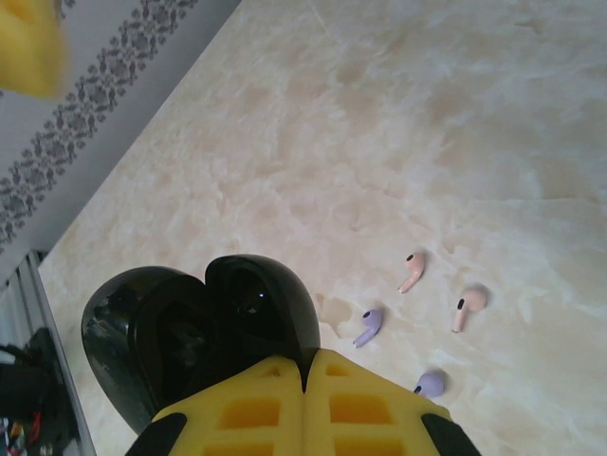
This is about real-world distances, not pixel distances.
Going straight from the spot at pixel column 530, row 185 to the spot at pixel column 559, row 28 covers 0.153 metres.
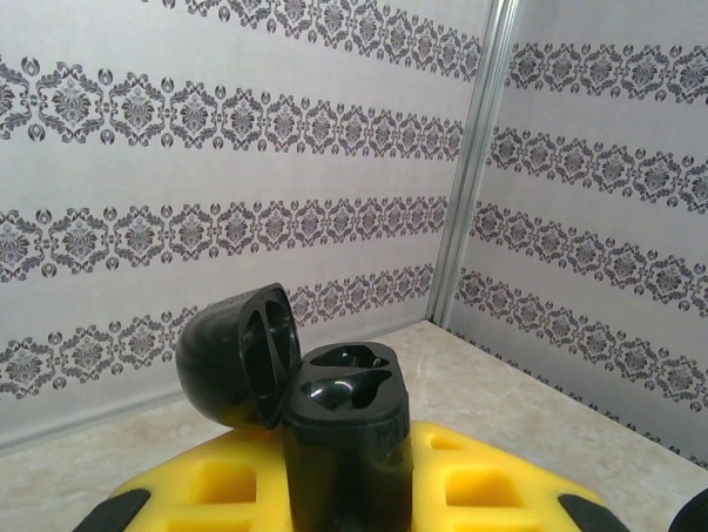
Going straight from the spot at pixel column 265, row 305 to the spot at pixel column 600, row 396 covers 0.800 metres.
